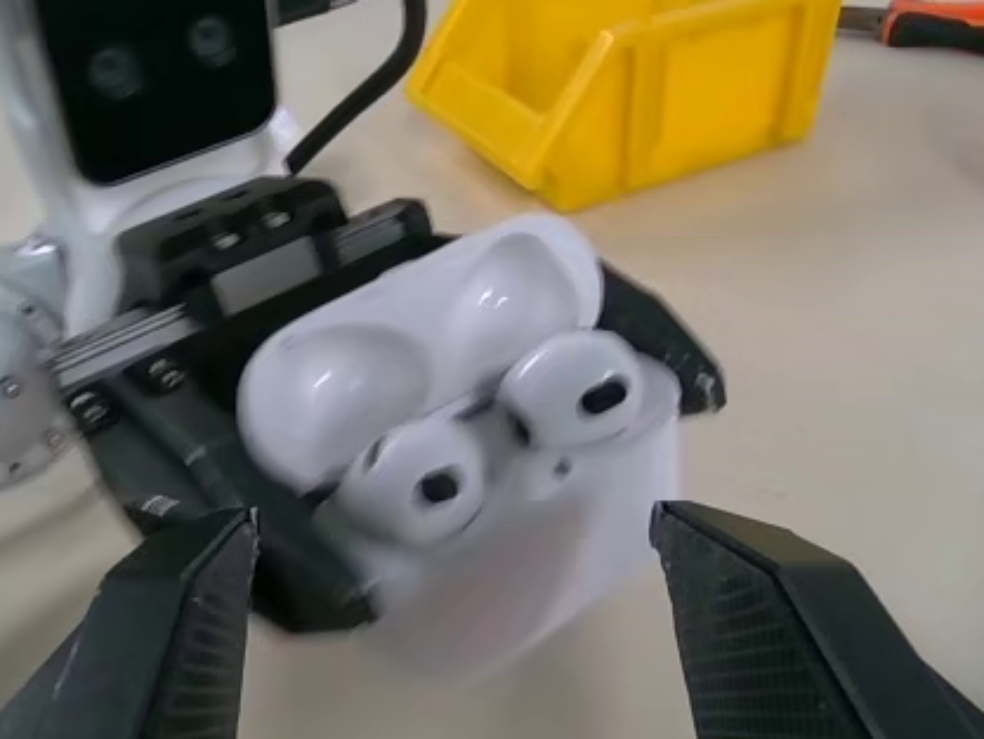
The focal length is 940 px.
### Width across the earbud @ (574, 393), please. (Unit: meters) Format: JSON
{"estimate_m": 0.020}

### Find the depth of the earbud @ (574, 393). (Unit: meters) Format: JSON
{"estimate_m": 0.135}

